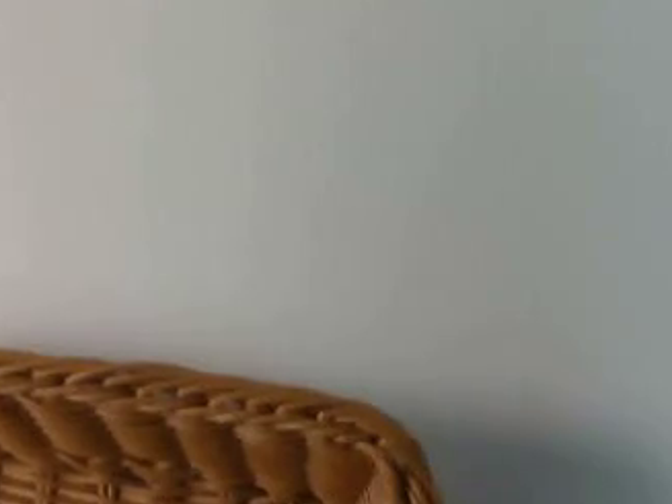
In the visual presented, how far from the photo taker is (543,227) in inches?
19.30

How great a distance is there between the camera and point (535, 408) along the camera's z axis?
0.470 meters

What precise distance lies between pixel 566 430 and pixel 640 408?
2.9cm

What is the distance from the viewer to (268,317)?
50.7 cm

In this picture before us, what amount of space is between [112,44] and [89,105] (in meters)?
0.029

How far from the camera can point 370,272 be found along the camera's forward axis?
502 millimetres

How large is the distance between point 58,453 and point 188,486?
50 mm

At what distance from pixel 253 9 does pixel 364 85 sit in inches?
2.42

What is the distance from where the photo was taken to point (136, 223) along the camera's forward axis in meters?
0.533

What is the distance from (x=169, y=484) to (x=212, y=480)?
1.8 cm

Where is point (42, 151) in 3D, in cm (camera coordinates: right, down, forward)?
(-12.4, -4.2, 55.2)

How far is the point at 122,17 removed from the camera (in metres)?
0.562

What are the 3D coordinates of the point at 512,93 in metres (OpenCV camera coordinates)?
(0.072, -0.064, 0.509)

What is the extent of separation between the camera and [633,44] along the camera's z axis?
0.503 meters

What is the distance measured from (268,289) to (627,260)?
0.473 ft

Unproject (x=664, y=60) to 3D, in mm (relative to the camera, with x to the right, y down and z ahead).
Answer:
(131, -76, 498)

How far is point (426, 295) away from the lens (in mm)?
494

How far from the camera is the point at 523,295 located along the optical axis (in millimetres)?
484
